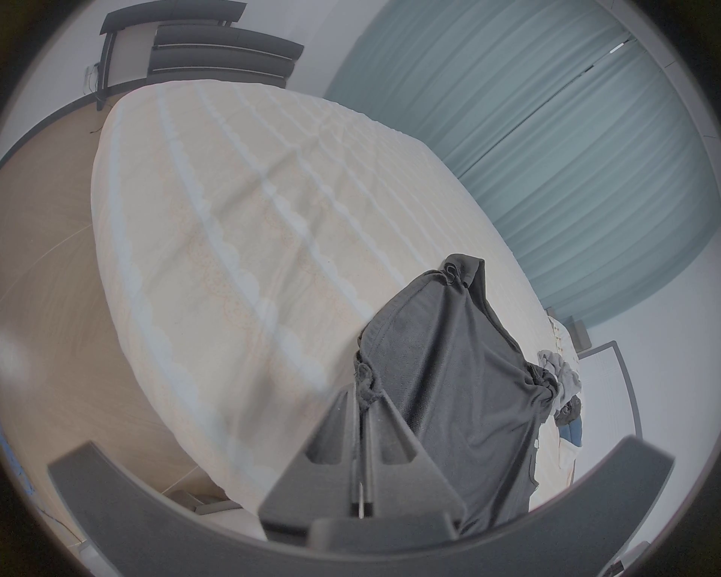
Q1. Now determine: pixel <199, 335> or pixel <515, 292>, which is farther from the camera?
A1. pixel <515, 292>

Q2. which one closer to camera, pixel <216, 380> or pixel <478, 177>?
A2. pixel <216, 380>

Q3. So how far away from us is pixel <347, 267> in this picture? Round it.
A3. 20 cm

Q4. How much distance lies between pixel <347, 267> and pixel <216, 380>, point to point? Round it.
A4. 15 cm

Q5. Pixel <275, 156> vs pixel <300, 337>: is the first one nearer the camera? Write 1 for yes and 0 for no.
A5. 0

